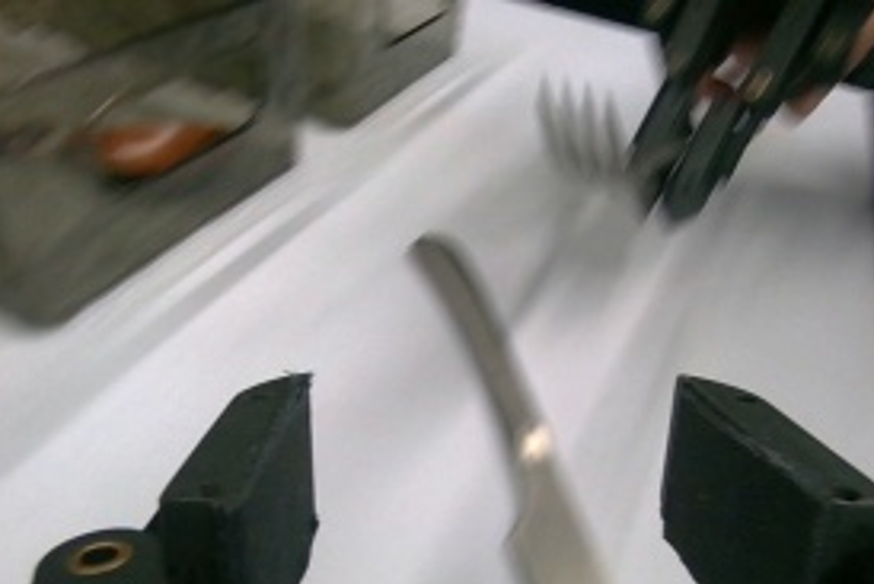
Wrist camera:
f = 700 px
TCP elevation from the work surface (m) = 0.08
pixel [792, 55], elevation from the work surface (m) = 0.10
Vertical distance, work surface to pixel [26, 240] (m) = 0.03
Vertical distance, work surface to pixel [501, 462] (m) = 0.00
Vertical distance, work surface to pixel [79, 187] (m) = 0.04
